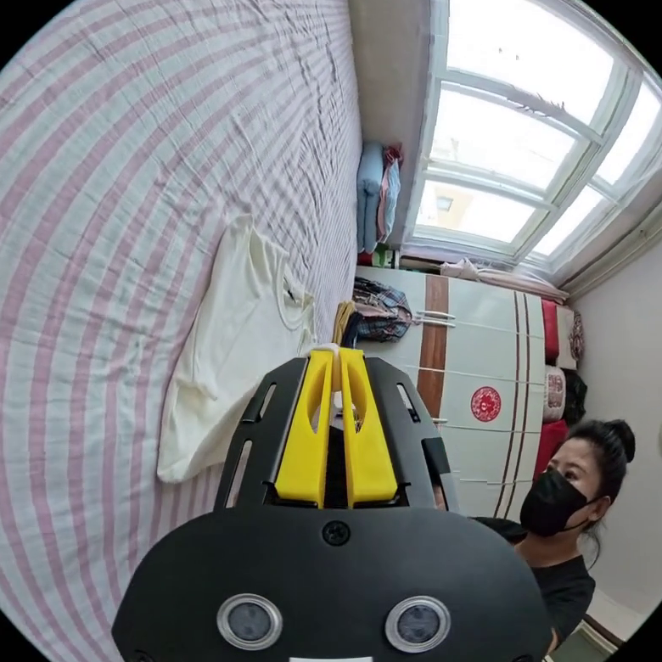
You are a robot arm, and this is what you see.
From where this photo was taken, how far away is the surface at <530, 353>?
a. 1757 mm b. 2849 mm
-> a. 1757 mm
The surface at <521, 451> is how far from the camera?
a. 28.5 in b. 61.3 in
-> b. 61.3 in
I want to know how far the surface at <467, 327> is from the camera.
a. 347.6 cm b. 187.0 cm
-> b. 187.0 cm
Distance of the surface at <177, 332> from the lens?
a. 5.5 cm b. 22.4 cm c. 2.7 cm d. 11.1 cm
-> b. 22.4 cm
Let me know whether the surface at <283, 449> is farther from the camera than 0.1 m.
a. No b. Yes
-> a. No
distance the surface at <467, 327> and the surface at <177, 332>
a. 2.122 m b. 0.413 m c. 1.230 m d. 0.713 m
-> a. 2.122 m
